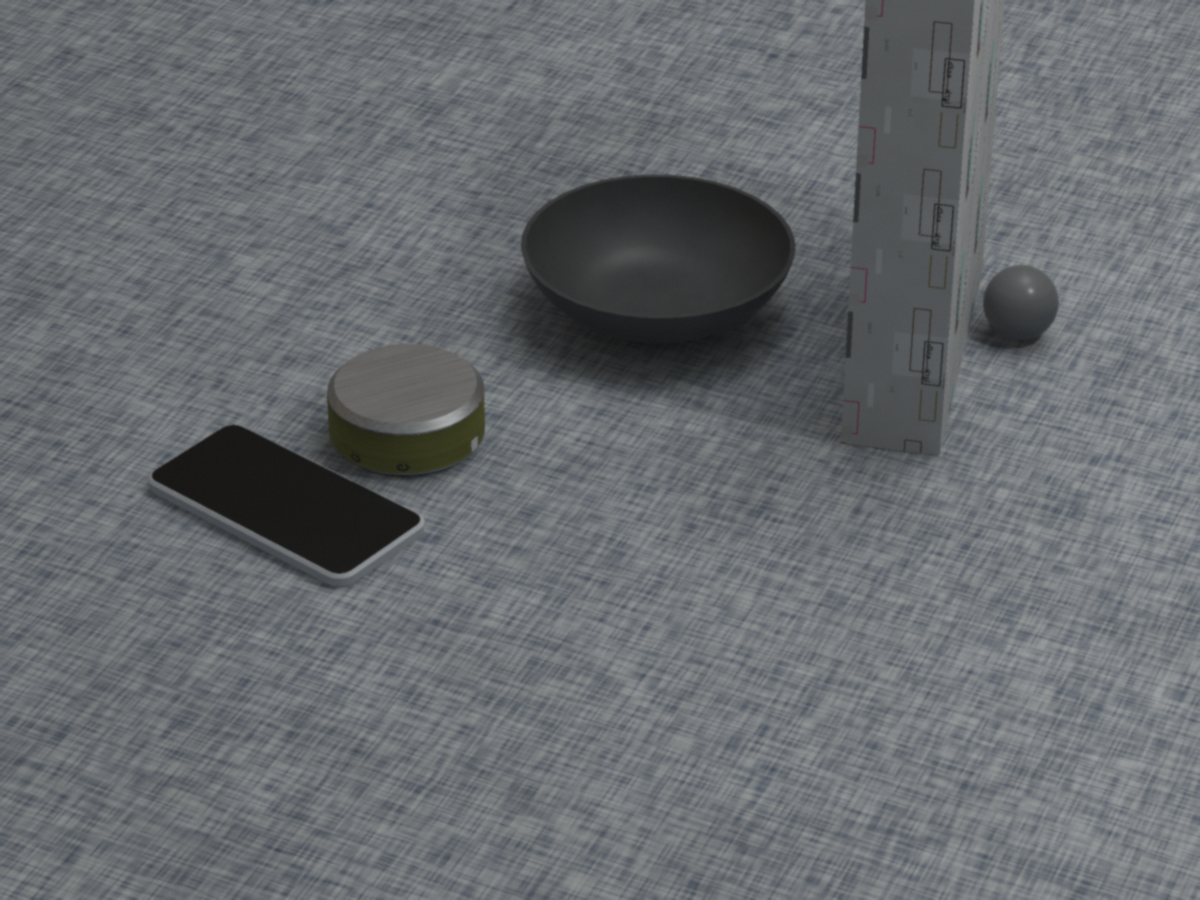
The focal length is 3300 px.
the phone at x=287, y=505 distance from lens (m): 1.73
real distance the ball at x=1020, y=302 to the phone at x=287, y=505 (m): 0.43
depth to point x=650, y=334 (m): 1.84
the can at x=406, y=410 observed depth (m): 1.76
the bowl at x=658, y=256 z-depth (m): 1.94
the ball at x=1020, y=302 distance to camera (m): 1.85
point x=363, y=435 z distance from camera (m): 1.76
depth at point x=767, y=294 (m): 1.85
